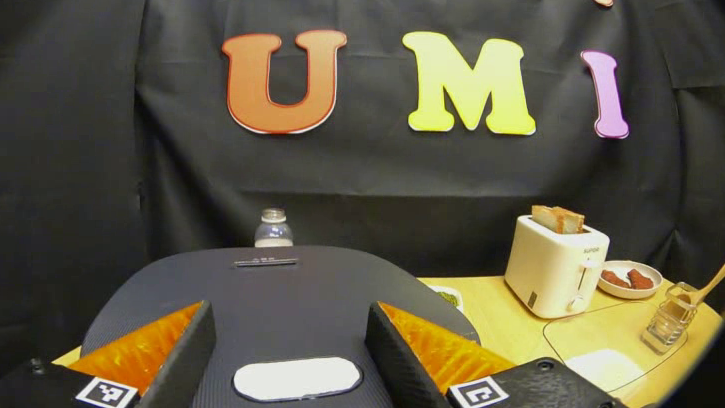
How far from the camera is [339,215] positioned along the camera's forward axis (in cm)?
74.5

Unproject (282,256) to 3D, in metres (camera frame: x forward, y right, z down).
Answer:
(0.267, -0.068, 0.053)

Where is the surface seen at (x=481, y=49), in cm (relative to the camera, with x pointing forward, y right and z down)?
(70.5, 33.4, -44.3)

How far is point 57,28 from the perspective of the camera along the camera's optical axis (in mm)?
352

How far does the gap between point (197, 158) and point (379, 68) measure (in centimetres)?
51.6

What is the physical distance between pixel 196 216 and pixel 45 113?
19.56 inches

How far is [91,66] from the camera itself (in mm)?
479

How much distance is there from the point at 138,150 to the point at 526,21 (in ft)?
3.81

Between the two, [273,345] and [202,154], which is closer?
[273,345]

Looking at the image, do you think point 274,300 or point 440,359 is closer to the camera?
point 440,359

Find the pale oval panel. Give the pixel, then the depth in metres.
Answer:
(296, 379), 0.116 metres

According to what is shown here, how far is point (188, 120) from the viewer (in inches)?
26.84

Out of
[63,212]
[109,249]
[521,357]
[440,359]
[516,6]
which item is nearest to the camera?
[440,359]

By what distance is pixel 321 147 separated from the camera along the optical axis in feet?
2.38

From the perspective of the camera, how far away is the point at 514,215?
746 mm

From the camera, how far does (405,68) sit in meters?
0.71

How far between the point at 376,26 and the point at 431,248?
64.0 centimetres

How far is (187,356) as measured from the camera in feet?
0.31

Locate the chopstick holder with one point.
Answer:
(669, 320)
